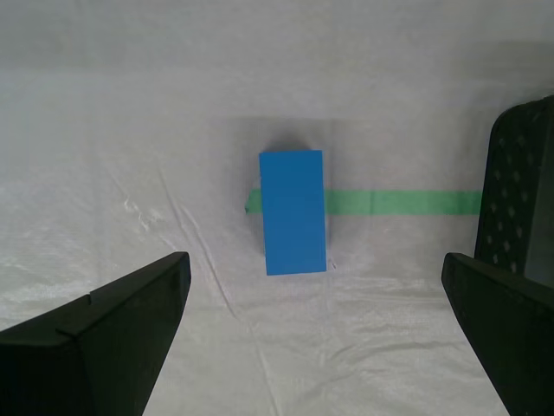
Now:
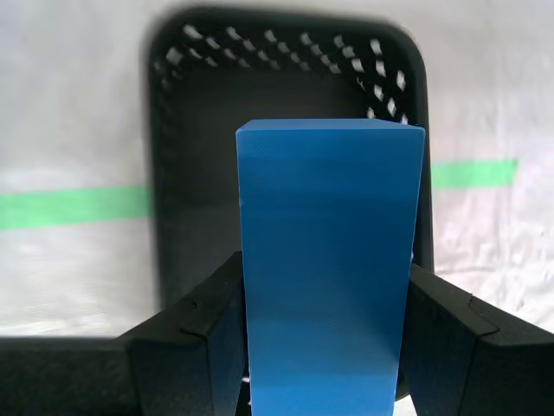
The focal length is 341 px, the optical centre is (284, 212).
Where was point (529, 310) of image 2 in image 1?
out of view
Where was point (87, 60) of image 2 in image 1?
[445, 97]
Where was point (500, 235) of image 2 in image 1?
out of view
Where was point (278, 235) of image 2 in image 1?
moved
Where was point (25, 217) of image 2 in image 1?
[387, 208]
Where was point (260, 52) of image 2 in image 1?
out of view
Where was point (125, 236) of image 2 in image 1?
[445, 227]
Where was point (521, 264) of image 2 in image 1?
out of view
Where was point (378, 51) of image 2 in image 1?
out of view
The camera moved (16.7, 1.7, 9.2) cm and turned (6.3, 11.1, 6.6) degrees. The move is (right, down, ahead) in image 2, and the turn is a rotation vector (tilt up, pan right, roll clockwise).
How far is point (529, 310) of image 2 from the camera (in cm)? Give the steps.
Match in image 1: out of view, so can't triangulate
Depth by eye ≈ 27.7 cm
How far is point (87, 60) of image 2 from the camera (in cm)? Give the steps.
Match in image 1: (445, 97)
Lens distortion: small
Without the rotation = (445, 97) rotated by (-6.3, -11.1, -6.6) degrees = (356, 131)
Shift in x = 356 - 87 = 269 px
Pixels from centre = 356 - 284 = 72 px
Depth = (focal length × move right - pixels from centre × move ahead) / shift = (341 × 16.7 - 72 × 9.2) / 269 = (5694.7 - 662.4) / 269 = 5032.3 / 269 = 18.7 cm
